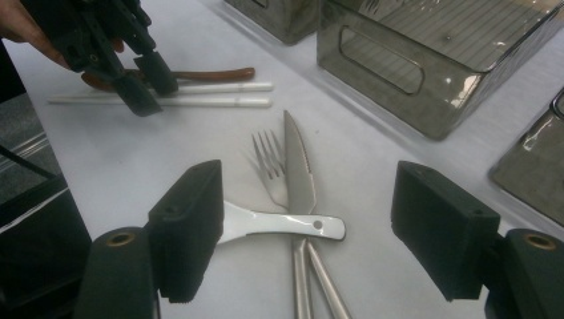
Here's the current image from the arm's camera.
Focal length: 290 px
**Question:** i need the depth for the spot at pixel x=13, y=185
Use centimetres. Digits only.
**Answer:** 107

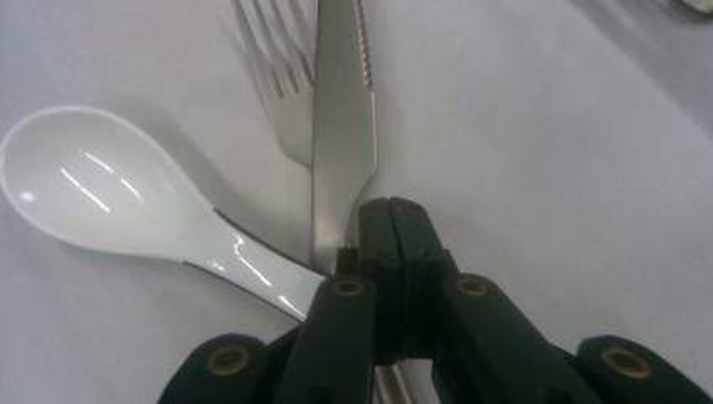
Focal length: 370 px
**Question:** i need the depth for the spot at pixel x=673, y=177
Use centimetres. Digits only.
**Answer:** 12

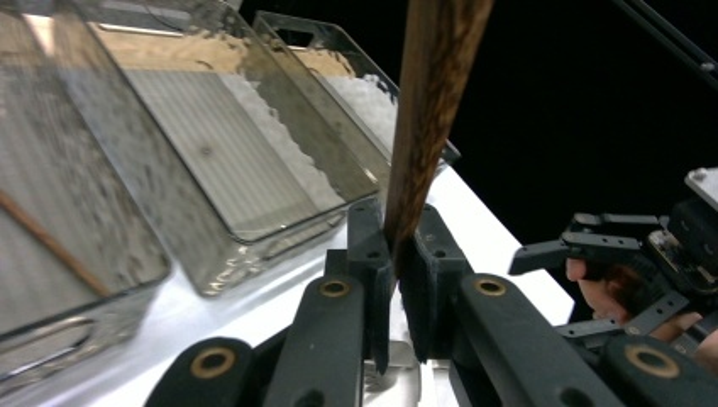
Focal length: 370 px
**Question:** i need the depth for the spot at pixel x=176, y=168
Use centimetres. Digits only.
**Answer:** 23

